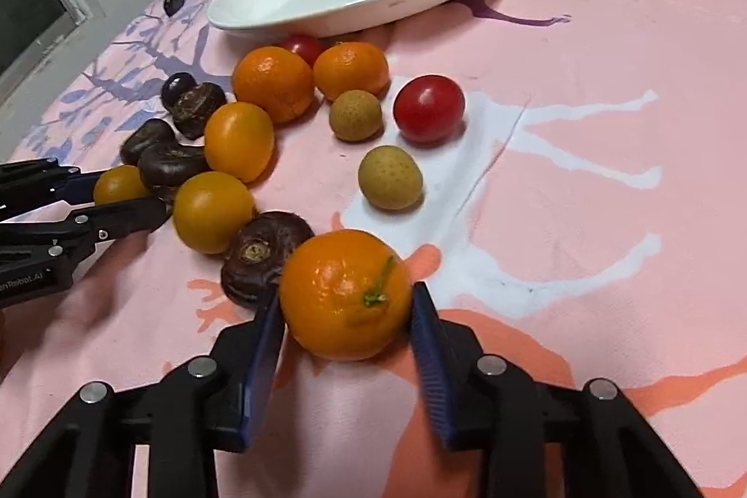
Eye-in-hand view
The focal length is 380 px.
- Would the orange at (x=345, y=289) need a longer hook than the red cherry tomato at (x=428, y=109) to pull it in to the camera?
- No
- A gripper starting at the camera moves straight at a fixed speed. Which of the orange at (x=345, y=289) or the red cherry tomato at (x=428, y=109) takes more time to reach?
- The red cherry tomato
